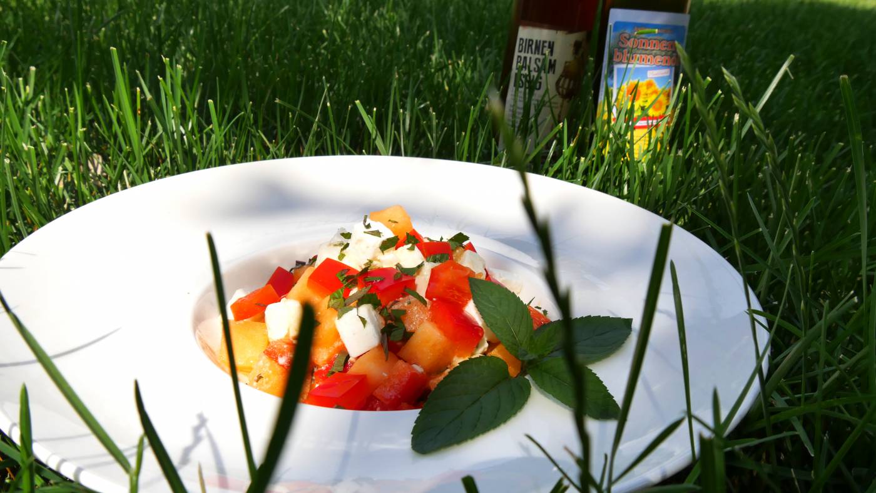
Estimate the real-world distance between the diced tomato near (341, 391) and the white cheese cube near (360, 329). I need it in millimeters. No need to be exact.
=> 27
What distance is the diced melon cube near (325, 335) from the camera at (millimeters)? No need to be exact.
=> 337
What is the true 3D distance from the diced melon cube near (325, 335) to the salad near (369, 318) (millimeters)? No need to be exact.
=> 18
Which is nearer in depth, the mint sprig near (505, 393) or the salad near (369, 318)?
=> mint sprig
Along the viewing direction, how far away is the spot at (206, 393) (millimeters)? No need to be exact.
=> 264
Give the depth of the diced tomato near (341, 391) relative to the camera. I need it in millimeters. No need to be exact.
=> 310
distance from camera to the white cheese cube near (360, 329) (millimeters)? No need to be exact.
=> 329
